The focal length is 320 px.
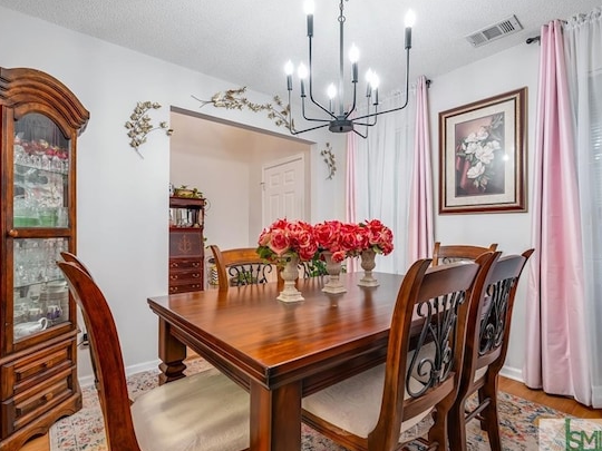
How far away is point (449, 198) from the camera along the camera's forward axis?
9.56 ft

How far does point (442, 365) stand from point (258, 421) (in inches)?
24.6

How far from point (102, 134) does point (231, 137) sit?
3.04m

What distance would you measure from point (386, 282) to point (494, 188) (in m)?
1.36

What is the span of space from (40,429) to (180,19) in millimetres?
2567

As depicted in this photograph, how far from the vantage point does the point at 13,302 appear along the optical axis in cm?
161

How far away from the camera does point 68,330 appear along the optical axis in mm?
1902

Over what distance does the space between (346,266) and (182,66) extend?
2588mm

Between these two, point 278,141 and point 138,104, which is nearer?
point 138,104

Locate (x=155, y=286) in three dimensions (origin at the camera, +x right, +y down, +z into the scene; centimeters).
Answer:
(-119, 50, 262)

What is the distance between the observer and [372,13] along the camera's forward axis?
210cm

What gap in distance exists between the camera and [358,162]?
374 centimetres

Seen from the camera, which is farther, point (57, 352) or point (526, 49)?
point (526, 49)

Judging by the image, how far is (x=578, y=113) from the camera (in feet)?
7.18

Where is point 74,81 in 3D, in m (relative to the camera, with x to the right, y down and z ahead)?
(-1.60, -1.01, 2.26)

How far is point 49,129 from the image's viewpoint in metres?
1.85

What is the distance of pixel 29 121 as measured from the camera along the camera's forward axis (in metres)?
1.73

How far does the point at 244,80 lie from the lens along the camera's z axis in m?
3.04

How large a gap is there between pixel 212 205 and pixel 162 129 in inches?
104

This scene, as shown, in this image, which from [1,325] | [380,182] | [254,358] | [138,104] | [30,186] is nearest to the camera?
[254,358]

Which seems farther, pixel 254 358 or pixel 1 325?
pixel 1 325

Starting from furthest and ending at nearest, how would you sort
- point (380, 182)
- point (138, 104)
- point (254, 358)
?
point (380, 182) → point (138, 104) → point (254, 358)

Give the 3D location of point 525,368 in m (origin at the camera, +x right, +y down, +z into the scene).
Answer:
(1.62, 1.03, 2.33)
